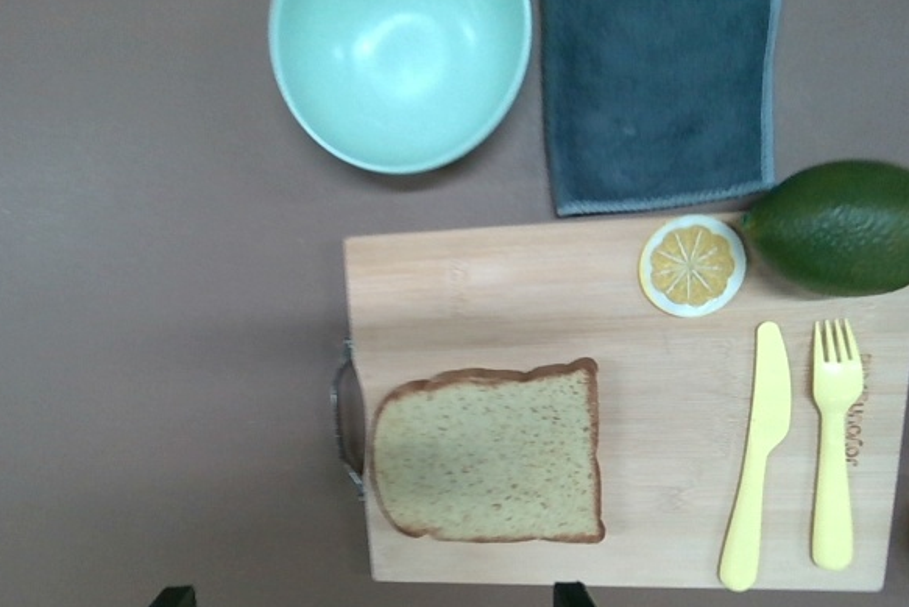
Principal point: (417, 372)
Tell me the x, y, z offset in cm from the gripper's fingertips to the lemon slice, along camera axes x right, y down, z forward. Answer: (16.9, -12.0, 18.2)
